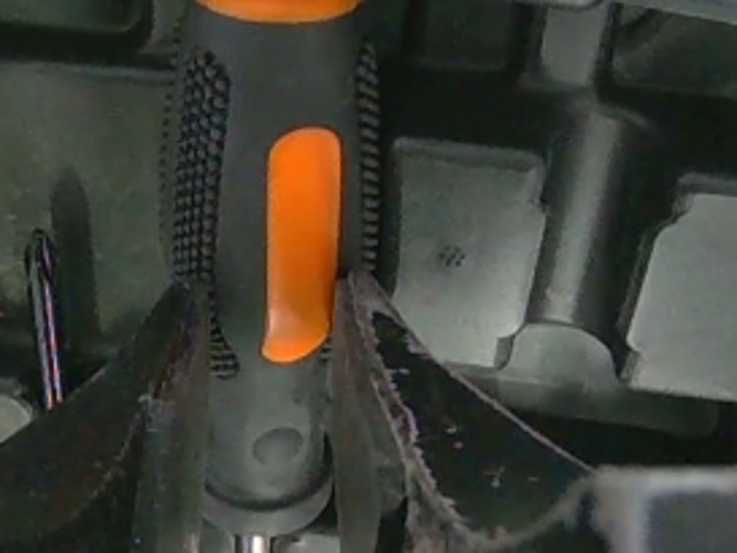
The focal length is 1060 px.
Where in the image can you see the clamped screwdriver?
[271, 211]

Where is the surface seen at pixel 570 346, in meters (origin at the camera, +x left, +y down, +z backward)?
(-0.029, 0.010, -0.159)

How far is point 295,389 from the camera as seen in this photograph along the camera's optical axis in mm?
156

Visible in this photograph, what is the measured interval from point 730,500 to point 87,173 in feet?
0.415

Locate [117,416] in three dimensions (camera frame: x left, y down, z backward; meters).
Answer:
(0.022, 0.012, -0.091)

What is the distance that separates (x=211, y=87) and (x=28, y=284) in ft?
0.158

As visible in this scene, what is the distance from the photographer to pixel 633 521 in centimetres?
3.4

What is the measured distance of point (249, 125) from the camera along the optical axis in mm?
132

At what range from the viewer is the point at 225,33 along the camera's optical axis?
0.422 ft

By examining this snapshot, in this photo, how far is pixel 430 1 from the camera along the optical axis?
0.141m

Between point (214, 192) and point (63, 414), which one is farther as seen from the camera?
point (214, 192)

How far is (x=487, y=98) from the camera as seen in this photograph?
5.68 inches

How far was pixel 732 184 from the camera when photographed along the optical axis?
0.136 metres

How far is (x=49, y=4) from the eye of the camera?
0.470 feet

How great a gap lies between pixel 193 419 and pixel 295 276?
2.09 inches

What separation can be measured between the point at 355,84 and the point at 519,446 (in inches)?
2.42

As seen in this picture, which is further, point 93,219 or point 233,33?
point 93,219

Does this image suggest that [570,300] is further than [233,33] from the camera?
Yes
